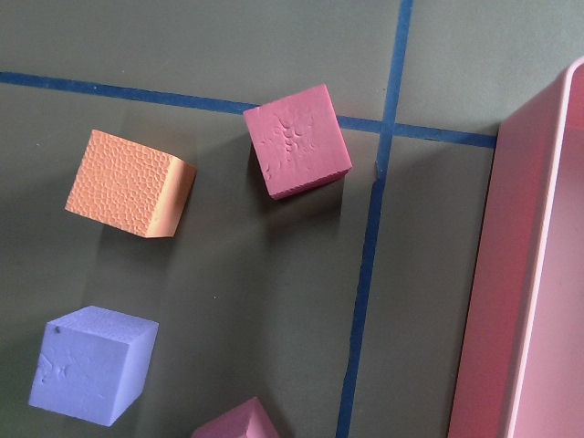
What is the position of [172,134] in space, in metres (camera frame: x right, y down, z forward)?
(-0.100, -0.069, 0.350)

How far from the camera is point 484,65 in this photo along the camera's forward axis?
1.121ft

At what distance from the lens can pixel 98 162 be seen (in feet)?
0.952

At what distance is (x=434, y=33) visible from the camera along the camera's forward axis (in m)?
0.344

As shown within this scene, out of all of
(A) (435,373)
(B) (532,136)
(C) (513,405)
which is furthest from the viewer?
(A) (435,373)

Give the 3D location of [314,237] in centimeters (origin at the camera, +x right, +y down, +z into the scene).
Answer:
(1.7, 1.6, 34.4)

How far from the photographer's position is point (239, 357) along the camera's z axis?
0.345m

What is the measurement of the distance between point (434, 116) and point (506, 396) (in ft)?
0.690

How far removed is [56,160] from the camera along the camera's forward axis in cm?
35.3

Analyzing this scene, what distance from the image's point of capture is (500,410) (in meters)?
0.252

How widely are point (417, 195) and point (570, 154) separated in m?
0.126

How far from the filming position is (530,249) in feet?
0.816

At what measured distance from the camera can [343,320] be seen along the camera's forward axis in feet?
1.123

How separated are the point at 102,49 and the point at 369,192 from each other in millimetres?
252

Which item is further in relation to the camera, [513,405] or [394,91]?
[394,91]

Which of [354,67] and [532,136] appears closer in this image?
[532,136]

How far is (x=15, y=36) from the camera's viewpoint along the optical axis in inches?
14.00

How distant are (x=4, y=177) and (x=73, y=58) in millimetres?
116

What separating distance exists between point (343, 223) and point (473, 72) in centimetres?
16.1

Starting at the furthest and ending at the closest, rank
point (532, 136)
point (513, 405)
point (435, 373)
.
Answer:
point (435, 373) > point (532, 136) > point (513, 405)

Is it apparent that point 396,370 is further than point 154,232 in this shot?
Yes

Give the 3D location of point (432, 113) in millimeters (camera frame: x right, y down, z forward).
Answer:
(113, -84, 342)

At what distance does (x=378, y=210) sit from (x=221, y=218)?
0.129 m
